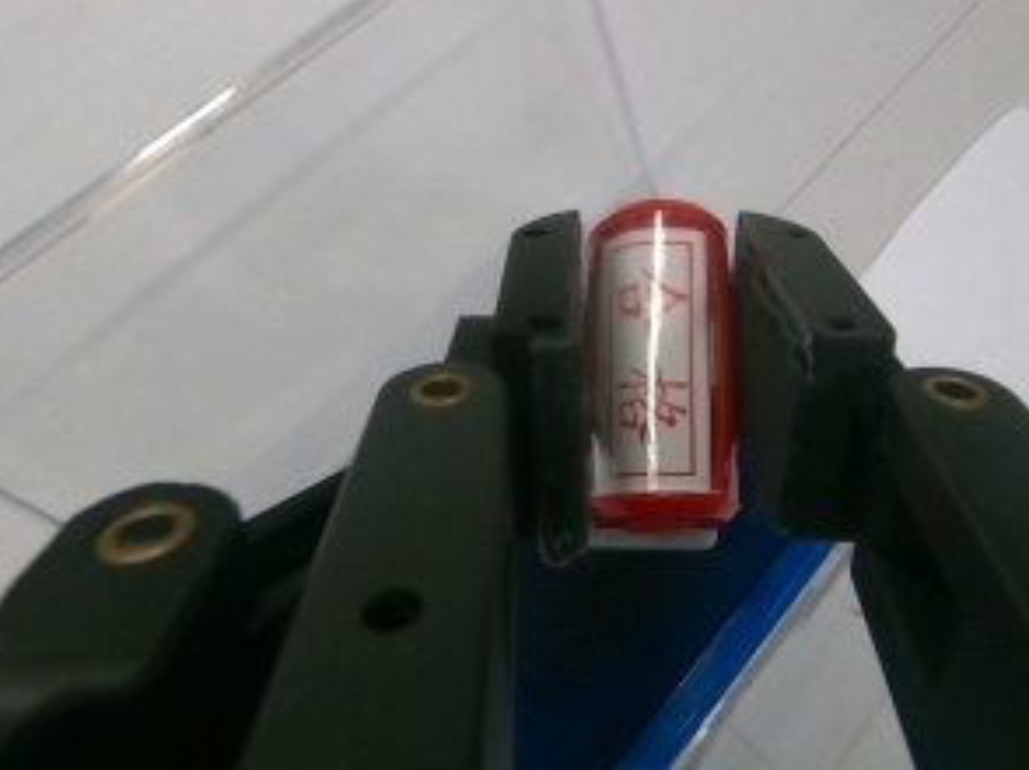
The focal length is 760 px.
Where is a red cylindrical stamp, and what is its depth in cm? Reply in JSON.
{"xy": [659, 253], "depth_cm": 10.9}
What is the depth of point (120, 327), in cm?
19.8
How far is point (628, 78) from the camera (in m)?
0.235
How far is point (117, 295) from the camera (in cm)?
20.2
